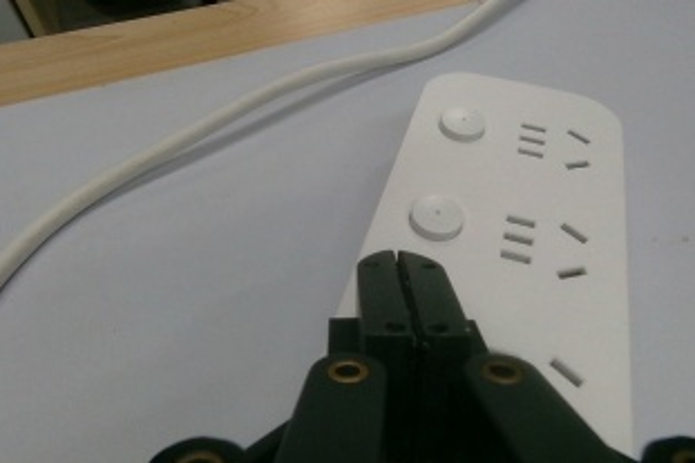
Would you mind estimating how wide the round button @ (436, 215) is (metres)?
0.014 meters
How far back from the lens is the round button @ (436, 215) (metres)?
0.130 meters
Could you estimate how far the white power strip @ (501, 204) is from the camera (metres)?
0.135 meters
